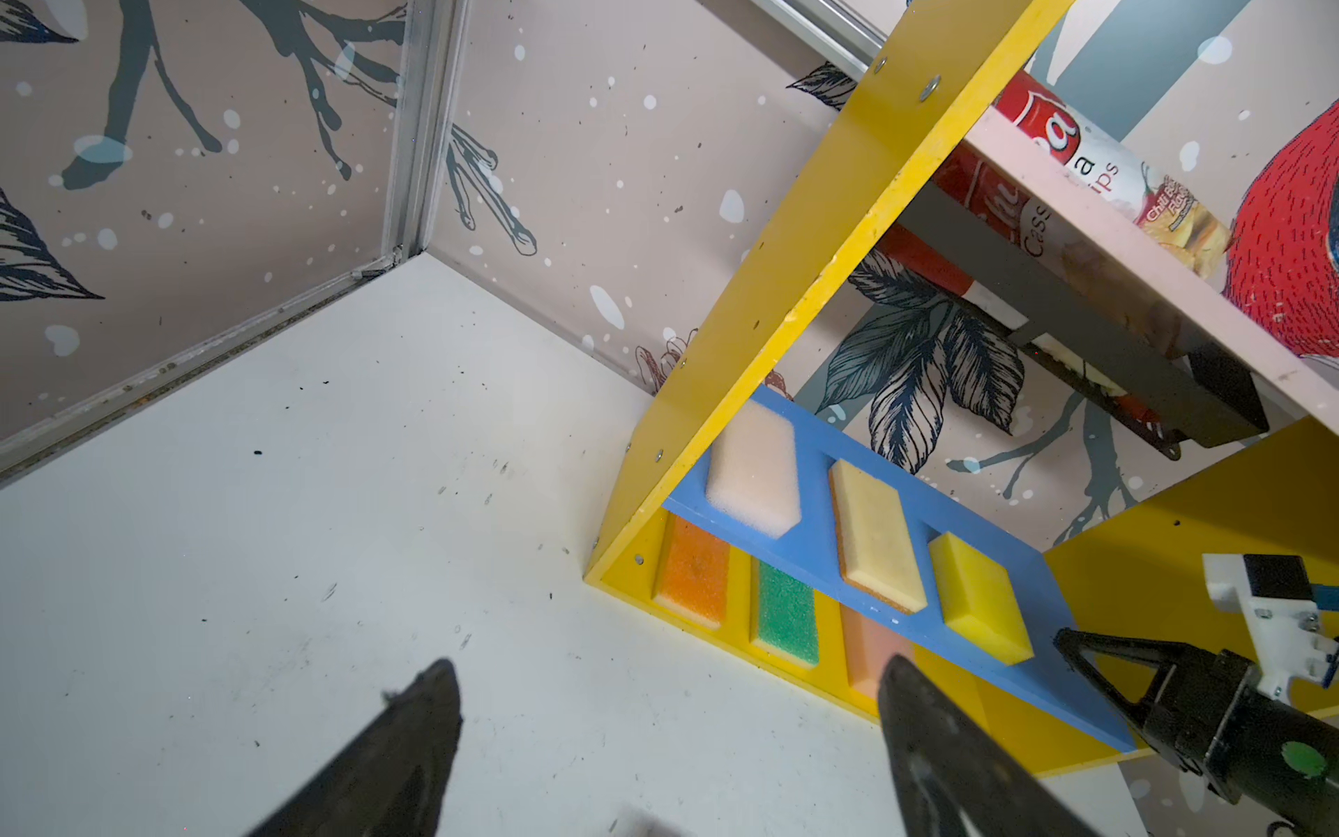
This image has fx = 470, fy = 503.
1. In camera terms, the target is the pale yellow sponge at pixel (x=876, y=553): what left/right, up/down and forward/back move should the orange sponge at pixel (x=694, y=556) make to get there? In centimeters, please. Use signs: + is right and down and forward.
[14.4, -2.5, -8.0]
2. The location of the orange sponge at pixel (x=694, y=556): how do I move the green sponge at pixel (x=783, y=600) there, using the camera's left/right, up/down and forward/back? In centimeters, please. Use signs: + is right and down and forward.
[-9.3, -4.9, -2.0]
